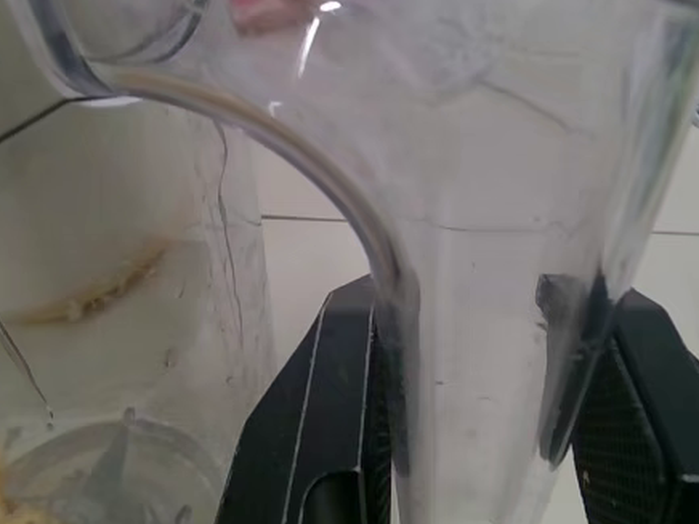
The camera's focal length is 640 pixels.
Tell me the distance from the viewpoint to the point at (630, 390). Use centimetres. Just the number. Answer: 6.5
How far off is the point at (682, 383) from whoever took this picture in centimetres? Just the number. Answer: 6.5
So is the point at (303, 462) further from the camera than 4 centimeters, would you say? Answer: Yes
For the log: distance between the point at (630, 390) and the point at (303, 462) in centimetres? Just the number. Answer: 3.4
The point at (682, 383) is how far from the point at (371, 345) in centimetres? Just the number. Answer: 3.3
